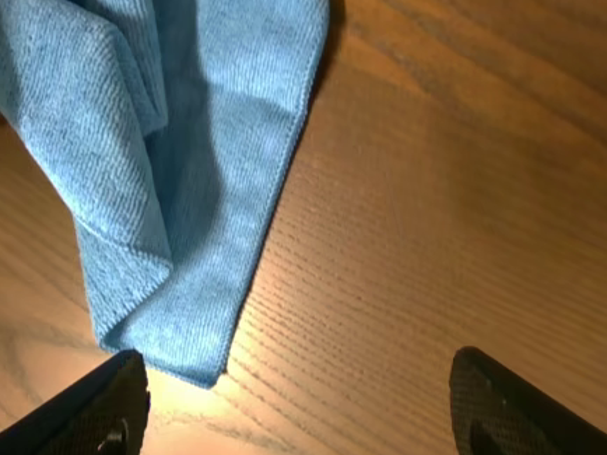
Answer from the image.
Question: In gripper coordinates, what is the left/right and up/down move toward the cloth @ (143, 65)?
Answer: Left by 6.6 cm, up by 4.9 cm.

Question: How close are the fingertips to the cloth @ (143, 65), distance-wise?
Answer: 15.7 cm.

